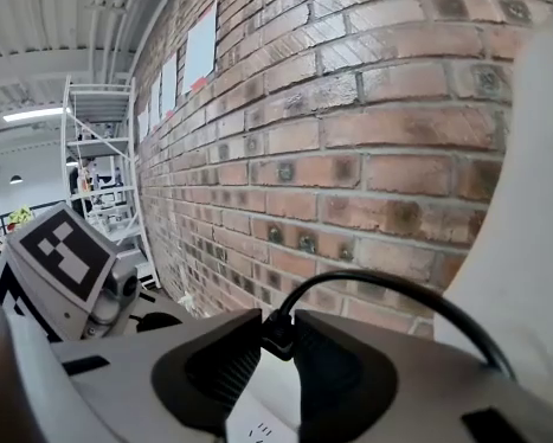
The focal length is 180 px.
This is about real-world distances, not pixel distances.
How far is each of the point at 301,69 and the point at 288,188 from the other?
214 millimetres

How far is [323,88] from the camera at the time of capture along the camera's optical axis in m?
0.233

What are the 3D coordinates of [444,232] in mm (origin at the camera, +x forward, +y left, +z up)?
(174, -212, -15)

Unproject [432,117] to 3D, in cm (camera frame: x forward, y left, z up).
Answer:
(15.3, -18.8, 12.5)

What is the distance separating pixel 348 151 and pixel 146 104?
134.6 centimetres

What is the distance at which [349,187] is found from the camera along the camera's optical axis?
248 millimetres

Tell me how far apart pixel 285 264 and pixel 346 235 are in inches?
5.97

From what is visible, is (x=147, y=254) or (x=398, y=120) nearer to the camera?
(x=398, y=120)

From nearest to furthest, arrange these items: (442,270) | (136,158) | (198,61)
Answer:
(442,270) → (198,61) → (136,158)

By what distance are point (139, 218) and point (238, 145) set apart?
1.473 m

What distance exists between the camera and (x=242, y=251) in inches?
18.11

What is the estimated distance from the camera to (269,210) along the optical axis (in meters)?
0.364

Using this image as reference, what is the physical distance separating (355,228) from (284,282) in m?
0.205

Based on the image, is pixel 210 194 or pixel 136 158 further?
pixel 136 158

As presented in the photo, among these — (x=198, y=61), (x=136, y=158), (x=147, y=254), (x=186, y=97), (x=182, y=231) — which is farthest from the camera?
(x=147, y=254)

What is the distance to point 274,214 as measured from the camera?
363 mm

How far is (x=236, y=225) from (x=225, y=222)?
0.163 feet

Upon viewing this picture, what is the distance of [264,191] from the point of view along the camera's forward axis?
0.365 meters

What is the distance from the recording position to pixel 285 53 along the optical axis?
253 mm

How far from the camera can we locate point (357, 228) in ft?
0.832

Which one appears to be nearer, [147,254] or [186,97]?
[186,97]

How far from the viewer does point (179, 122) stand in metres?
0.582

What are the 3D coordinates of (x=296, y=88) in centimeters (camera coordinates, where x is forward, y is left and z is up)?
(26.2, -3.4, 22.9)
